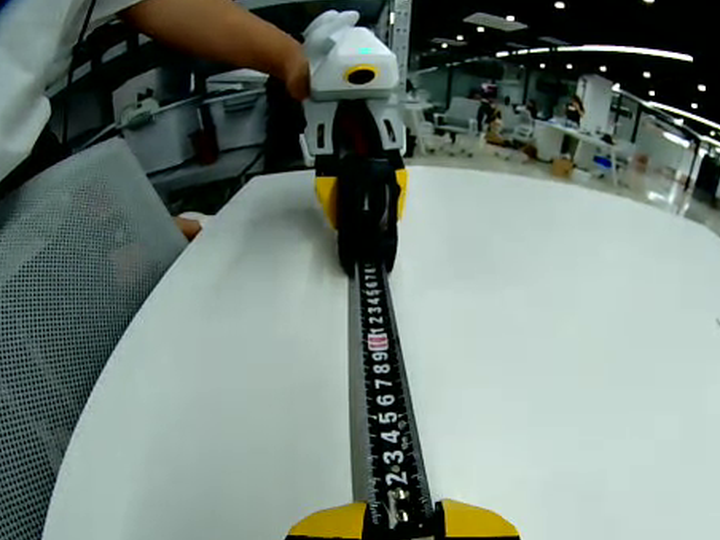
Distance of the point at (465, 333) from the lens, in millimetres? 206 millimetres
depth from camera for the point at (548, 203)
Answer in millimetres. 451 millimetres
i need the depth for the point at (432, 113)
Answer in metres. 4.741 metres
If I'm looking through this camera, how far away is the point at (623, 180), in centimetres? 370.2 centimetres
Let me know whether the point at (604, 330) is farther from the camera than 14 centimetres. Yep
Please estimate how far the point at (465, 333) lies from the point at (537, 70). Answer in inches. 247.3 inches
